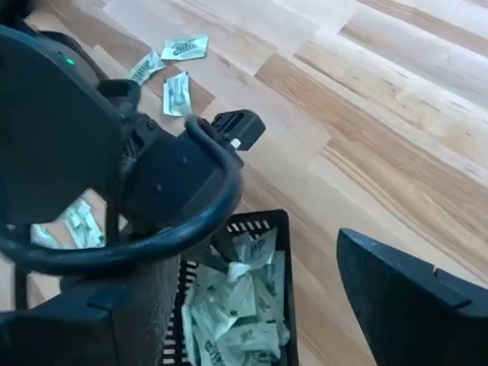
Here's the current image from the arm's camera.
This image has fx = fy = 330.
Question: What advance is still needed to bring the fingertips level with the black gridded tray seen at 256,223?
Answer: 15.2cm

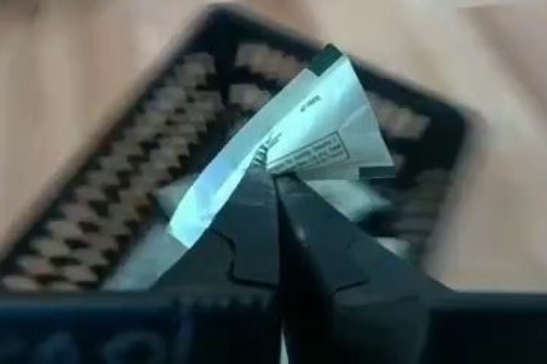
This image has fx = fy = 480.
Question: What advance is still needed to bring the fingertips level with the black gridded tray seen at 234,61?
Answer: 9.9cm

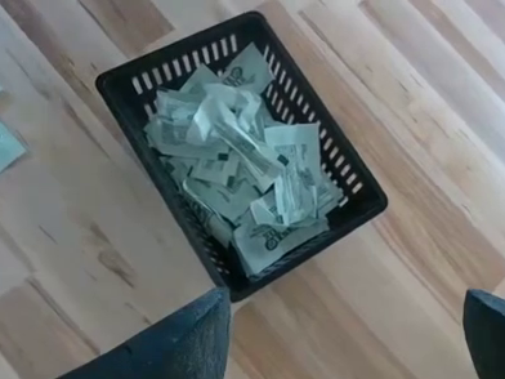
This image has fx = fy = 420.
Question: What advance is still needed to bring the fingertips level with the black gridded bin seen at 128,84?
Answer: 17.0cm

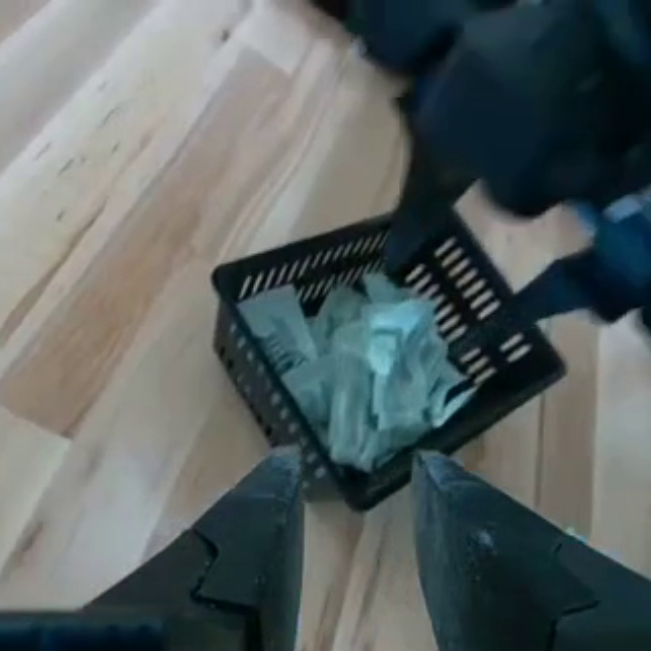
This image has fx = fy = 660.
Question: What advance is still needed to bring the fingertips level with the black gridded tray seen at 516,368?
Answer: 19.2cm

